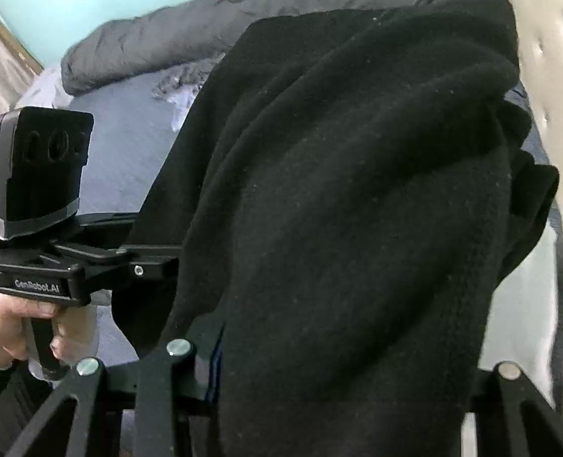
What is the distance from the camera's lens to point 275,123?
111mm

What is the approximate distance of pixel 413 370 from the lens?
6.4cm

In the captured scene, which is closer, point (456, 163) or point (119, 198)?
point (456, 163)

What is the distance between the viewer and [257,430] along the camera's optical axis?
0.071 metres

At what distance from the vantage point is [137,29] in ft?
3.493

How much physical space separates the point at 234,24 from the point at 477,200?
104.3cm

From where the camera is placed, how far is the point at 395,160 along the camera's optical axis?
7.5 centimetres

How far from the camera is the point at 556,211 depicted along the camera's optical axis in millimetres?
361

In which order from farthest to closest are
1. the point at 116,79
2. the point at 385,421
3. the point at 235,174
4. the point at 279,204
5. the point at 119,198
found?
the point at 116,79 > the point at 119,198 > the point at 235,174 > the point at 279,204 > the point at 385,421

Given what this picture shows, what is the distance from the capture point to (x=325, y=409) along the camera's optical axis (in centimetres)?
6.9

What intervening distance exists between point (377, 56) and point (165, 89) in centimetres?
105.7

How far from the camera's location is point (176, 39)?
0.960 meters

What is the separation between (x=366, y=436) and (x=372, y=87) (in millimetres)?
102

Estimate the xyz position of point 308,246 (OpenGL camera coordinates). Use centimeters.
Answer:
(0.7, -0.5, -8.1)

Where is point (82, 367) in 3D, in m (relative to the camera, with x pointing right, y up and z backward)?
(-0.057, -0.040, -0.070)

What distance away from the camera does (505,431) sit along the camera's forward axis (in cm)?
4.8

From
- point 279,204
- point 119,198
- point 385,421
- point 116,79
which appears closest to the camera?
point 385,421

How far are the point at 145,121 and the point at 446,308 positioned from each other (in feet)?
3.453

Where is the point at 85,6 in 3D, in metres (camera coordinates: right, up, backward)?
(-1.128, 1.205, -1.164)

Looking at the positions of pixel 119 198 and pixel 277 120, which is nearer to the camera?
pixel 277 120

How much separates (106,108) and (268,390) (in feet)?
4.531

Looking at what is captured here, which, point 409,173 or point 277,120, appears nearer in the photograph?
point 409,173

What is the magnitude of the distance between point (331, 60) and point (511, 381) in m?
0.119
